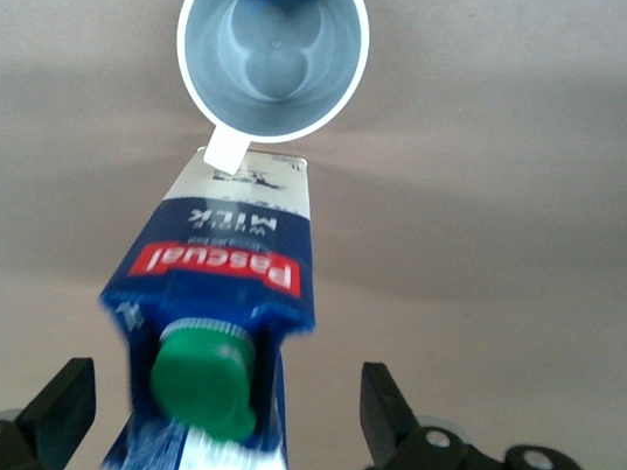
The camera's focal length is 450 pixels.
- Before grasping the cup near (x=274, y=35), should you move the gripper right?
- yes
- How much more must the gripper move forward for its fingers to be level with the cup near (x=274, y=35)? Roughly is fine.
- ~12 centimeters
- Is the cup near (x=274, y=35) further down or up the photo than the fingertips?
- up
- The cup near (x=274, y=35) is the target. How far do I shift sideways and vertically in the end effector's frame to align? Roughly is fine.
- 2 centimeters to the right, 16 centimeters up
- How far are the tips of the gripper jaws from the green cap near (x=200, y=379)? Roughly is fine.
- ~4 centimeters
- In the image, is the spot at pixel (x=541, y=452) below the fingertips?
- yes
